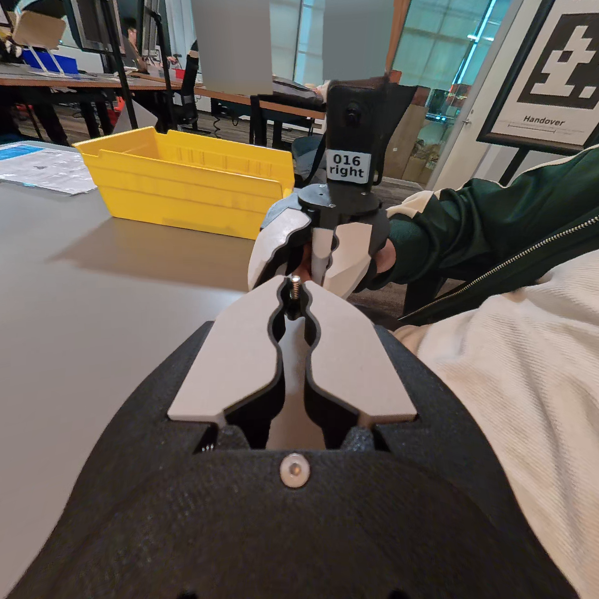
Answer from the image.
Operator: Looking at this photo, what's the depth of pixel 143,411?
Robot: approx. 2.6in
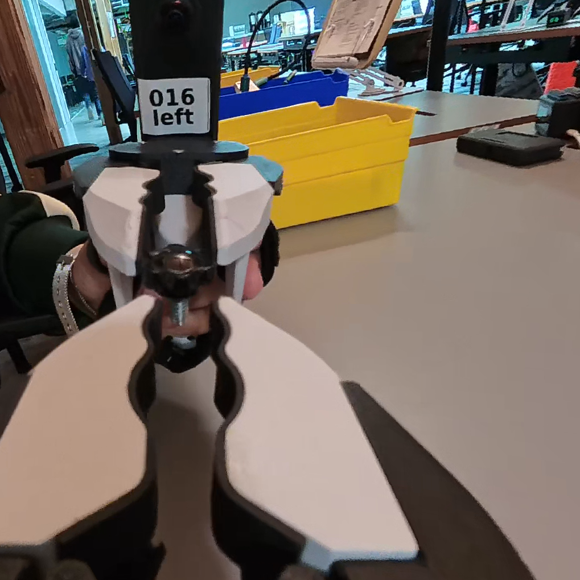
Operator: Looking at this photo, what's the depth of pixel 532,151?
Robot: approx. 26.1in
